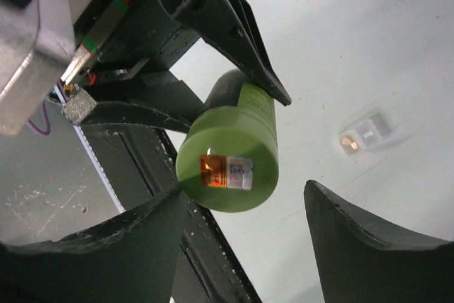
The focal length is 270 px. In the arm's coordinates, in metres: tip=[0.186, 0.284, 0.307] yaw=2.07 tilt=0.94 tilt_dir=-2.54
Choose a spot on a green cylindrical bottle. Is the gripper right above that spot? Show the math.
Green cylindrical bottle: pixel (227, 160)
Going straight down, the gripper lands at: (245, 183)
Offset right in the picture ≈ -0.005 m
Offset up in the picture ≈ 0.012 m
Picture right, in the arm's axes = (cos(yaw), sin(yaw)) = (cos(2.07), sin(2.07)) = (-0.479, 0.878)
Picture up, in the arm's axes = (-sin(yaw), cos(yaw)) = (-0.878, -0.479)
Move = offset right × picture right + offset up × picture up = -0.005 × (-0.479, 0.878) + 0.012 × (-0.878, -0.479) = (-0.008, -0.010) m
New position = tip + move = (0.186, 0.284) + (-0.008, -0.010) = (0.178, 0.274) m
Length of the move = √((-0.008)² + (-0.010)²) = 0.013 m
Lined up (within 0.02 m)? 0.013 < 0.02, so yes
